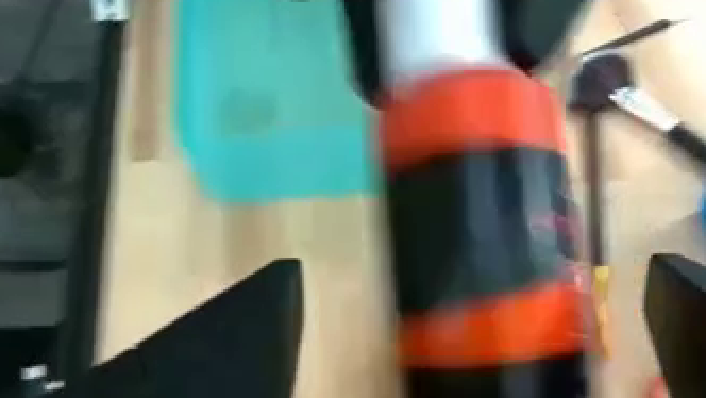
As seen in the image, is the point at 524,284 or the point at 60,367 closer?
the point at 524,284

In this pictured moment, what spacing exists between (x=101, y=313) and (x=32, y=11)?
30.10 inches

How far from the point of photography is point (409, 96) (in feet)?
0.383

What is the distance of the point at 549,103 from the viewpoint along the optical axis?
114 millimetres

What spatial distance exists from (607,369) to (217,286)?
21.2 centimetres

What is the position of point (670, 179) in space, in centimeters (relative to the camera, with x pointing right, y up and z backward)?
(21.0, 1.2, -44.0)

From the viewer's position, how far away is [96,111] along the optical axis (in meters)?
0.452

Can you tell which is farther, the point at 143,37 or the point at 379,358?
the point at 143,37

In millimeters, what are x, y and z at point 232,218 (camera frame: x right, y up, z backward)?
(-67, -11, -409)

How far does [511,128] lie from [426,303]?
0.098 feet

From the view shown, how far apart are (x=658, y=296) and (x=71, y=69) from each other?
41.97 inches

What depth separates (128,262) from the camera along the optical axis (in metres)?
0.390

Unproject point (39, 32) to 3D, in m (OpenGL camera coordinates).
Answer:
(-0.432, 0.232, -1.014)

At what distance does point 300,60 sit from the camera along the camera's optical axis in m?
0.486

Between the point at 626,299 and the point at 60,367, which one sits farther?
the point at 626,299

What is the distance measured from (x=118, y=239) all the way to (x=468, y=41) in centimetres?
32.2

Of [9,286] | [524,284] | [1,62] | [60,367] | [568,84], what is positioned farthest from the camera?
[9,286]

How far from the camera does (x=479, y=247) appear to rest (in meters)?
0.103

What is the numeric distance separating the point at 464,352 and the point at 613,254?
1.094 ft

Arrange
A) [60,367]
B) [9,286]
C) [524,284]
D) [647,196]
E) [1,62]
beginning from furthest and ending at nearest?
[9,286], [1,62], [647,196], [60,367], [524,284]

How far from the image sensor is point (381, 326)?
1.222ft

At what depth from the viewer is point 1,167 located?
3.607ft

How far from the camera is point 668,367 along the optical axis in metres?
0.107
